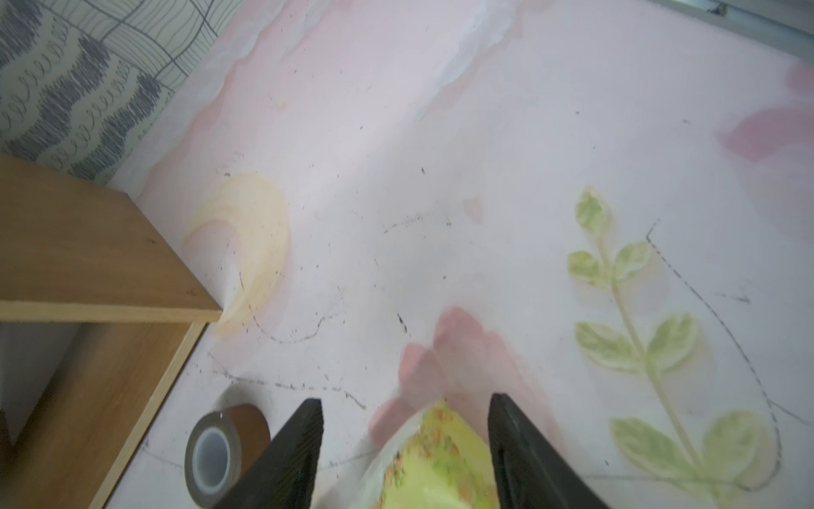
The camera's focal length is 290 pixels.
Operator: For the next grasp on the brown tape roll at pixel x=230, y=439, shift left or shift right?
Robot: left
Operator: The brown tape roll at pixel x=230, y=439: how far in front of the fingers, along the direction the hand points? [inches]
Robot: 2.2 inches
Operator: How far is the brown tape roll at pixel x=230, y=439 displaced vertically from the end effector's aim, in the end effector frame? [inches]
Robot: down 4.3 inches
